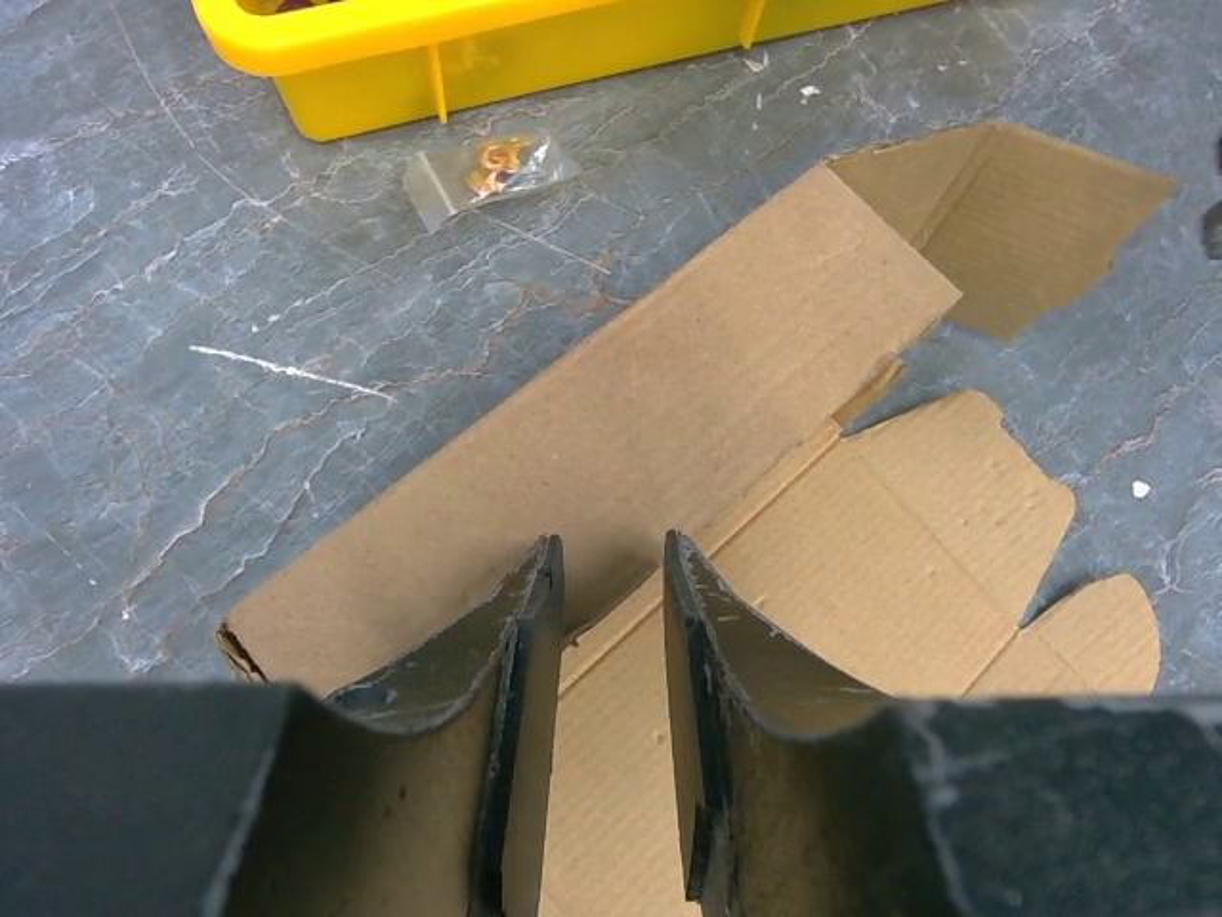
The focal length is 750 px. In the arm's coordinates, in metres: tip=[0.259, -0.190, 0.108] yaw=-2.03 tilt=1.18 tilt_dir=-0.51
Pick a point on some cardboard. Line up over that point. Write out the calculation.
Cardboard: pixel (898, 543)
Going straight down, the gripper lands at: (608, 562)
Offset right in the image: about 0.110 m
Offset up in the image: about 0.023 m
Image right, in the arm's axes = (cos(yaw), sin(yaw)) = (cos(-2.03), sin(-2.03)) = (-0.443, -0.896)
Image up, in the arm's axes = (-sin(yaw), cos(yaw)) = (0.896, -0.443)
Move = offset right * image right + offset up * image up = 0.110 * (-0.443, -0.896) + 0.023 * (0.896, -0.443) = (-0.028, -0.109) m
New position = tip + move = (0.259, -0.190) + (-0.028, -0.109) = (0.231, -0.299) m
Length of the move = sqrt((-0.028)^2 + (-0.109)^2) = 0.113 m
Lined up to begin with (within 0.02 m)? 0.113 >= 0.02, so no
